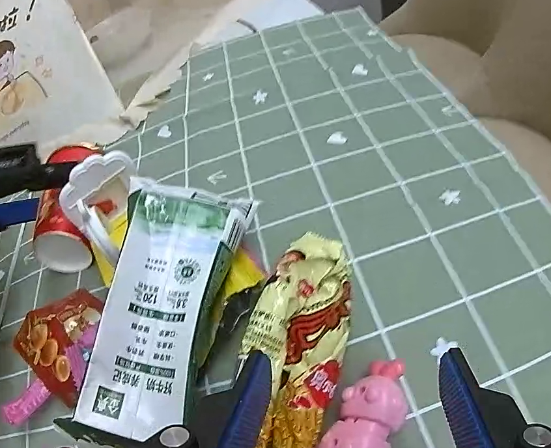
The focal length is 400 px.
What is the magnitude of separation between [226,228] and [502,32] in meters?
0.791

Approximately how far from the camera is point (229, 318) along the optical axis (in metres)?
0.215

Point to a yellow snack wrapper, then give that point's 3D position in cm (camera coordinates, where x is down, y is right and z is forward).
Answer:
(302,342), at (5.6, 1.2, 18.6)

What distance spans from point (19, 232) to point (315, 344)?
1.118 feet

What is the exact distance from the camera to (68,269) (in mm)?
288

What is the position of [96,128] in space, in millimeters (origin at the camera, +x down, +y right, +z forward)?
(-111, -209, 424)

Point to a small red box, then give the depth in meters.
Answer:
[57,335], 0.222 meters

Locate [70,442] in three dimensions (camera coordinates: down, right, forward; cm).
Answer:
(12.9, -13.6, 20.2)

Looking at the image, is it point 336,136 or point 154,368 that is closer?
point 154,368

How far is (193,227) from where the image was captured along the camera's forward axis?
8.57 inches

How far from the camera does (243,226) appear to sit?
0.234m

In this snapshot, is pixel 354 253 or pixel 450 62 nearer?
pixel 354 253

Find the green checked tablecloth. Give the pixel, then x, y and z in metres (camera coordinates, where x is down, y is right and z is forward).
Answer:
(484, 277), at (0.029, 0.116, 0.201)

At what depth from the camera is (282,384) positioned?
0.176m

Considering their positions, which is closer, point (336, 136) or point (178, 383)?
point (178, 383)

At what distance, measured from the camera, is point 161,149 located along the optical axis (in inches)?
14.43

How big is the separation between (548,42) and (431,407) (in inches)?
29.91

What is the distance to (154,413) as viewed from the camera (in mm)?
165

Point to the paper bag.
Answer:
(22, 76)

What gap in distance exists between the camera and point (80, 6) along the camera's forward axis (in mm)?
605

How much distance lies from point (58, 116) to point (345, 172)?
353 mm
